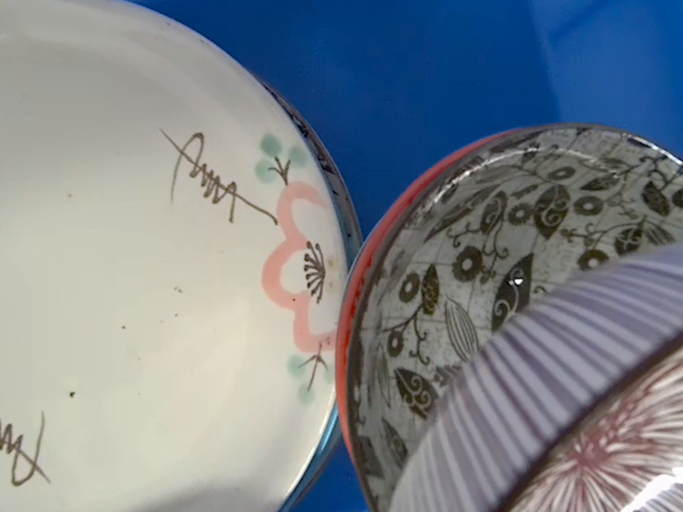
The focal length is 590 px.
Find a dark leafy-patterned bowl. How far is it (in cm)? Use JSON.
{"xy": [537, 205], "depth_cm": 17.9}
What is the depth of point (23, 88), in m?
0.201
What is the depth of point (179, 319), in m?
0.213
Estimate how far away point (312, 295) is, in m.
0.210
